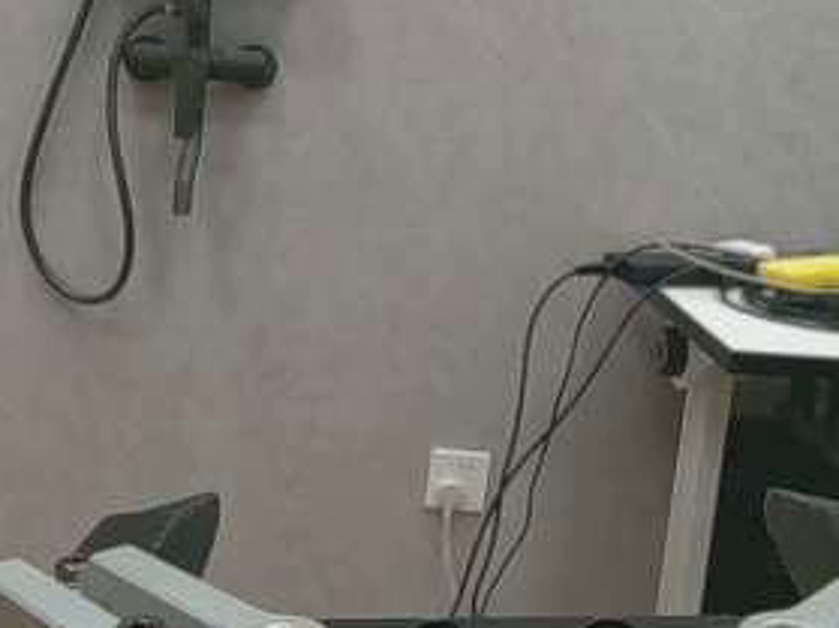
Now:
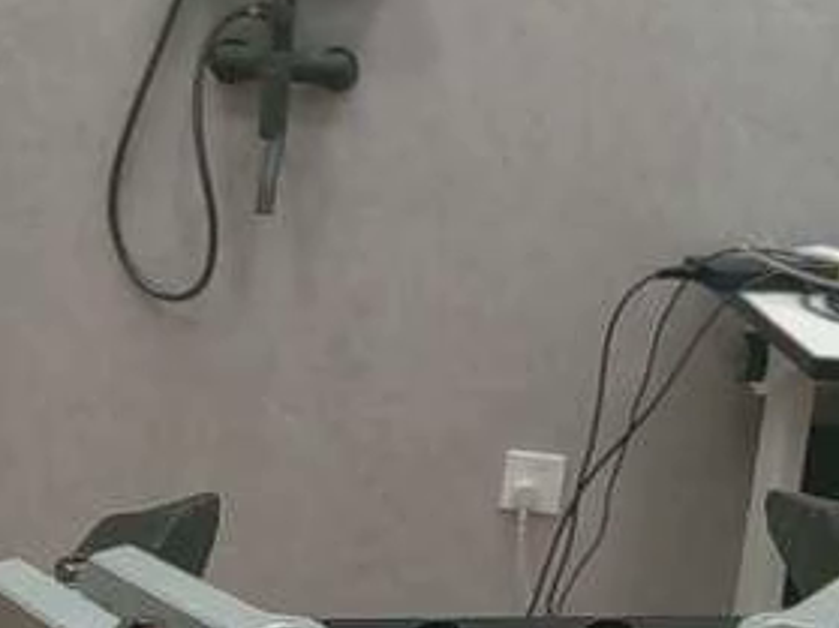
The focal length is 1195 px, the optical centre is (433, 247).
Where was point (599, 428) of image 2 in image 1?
[522, 424]
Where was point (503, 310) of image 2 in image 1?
[425, 309]
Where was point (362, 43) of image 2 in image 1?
[280, 40]
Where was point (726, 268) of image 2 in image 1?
[645, 264]
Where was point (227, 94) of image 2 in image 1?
[142, 92]
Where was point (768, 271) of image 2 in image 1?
[686, 266]
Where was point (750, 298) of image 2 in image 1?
[669, 294]
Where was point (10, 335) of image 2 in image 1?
out of view
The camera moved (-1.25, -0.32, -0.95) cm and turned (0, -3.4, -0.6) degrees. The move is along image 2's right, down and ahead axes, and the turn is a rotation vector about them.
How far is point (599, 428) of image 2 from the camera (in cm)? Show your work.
In image 1: (522, 424)
Lens distortion: small
Corrected for the turn = (522, 424) rotated by (0, 3.4, 0.6) degrees = (592, 426)
Shift in x = 592 − 599 = -7 px, too small to triangulate
Depth ≈ 166.6 cm
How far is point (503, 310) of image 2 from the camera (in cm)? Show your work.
In image 1: (425, 309)
Lens distortion: small
Corrected for the turn = (425, 309) rotated by (0, 3.4, 0.6) degrees = (495, 309)
Shift in x = 495 − 503 = -8 px, too small to triangulate
Depth ≈ 163.8 cm
